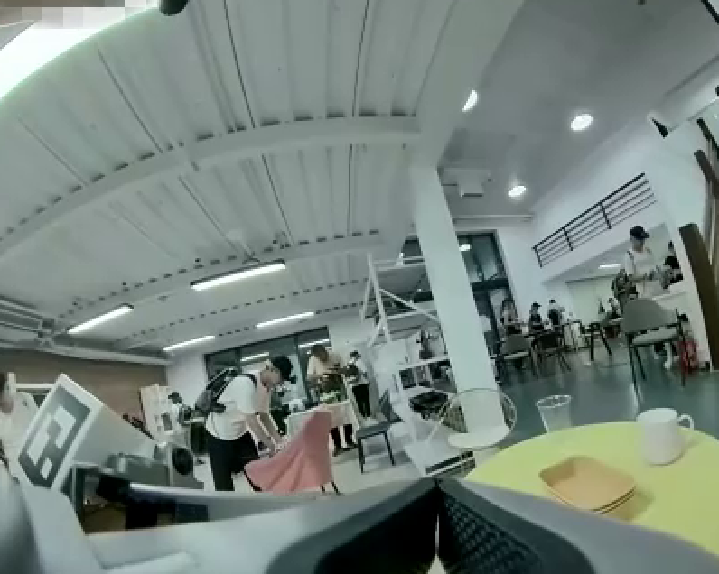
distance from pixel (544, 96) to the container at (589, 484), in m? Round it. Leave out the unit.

6.4

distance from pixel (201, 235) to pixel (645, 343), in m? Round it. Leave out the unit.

4.4

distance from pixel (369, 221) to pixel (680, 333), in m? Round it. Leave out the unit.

3.5

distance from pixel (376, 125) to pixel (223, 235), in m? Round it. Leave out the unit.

2.1

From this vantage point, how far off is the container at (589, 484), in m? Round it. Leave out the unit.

0.3

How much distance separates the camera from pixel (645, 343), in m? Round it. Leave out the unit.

1.4

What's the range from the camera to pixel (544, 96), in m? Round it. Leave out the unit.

4.1

